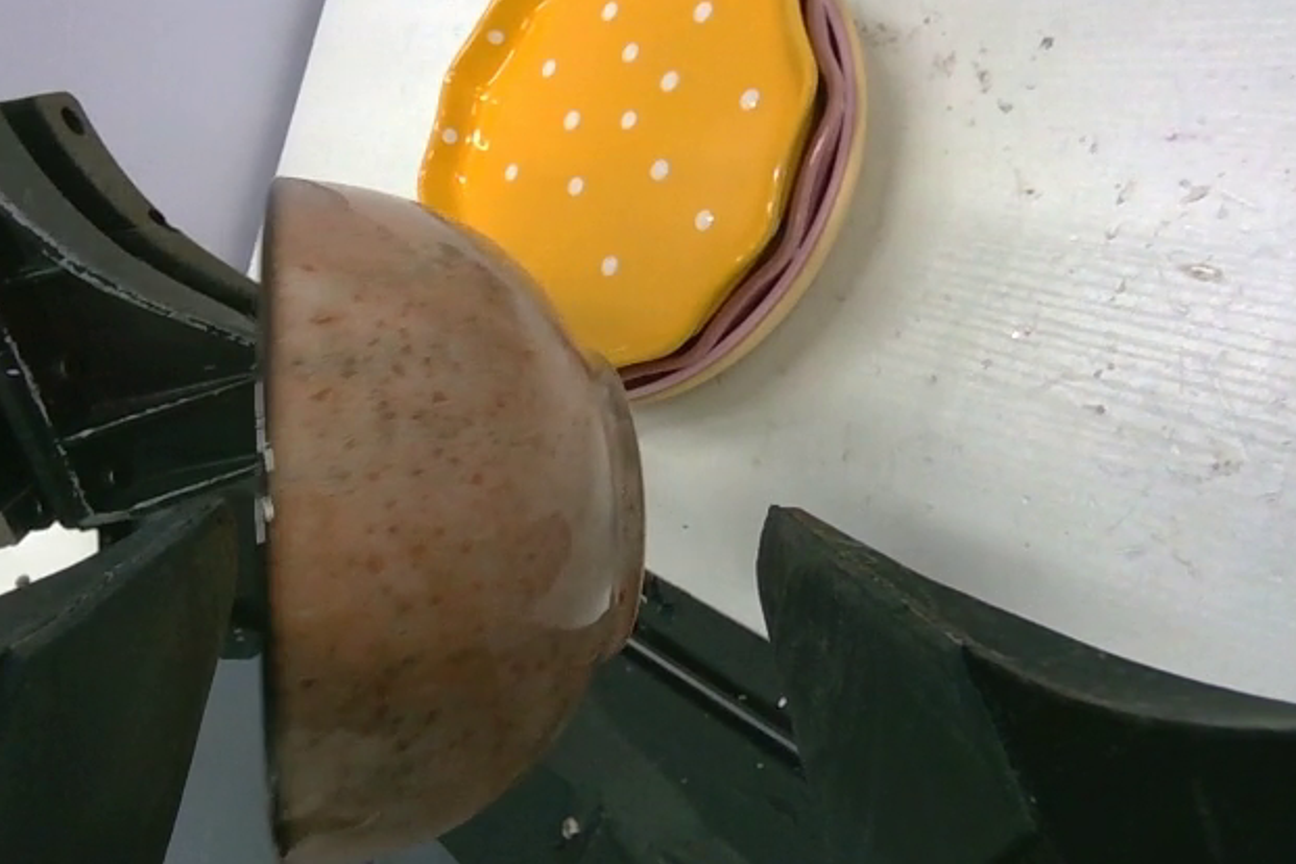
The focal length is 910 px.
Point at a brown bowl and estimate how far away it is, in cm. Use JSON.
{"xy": [458, 487], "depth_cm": 12.8}
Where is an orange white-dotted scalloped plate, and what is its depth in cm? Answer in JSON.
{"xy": [629, 86], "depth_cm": 35.7}
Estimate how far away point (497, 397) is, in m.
0.136
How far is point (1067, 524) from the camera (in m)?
0.266
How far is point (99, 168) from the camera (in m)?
0.227
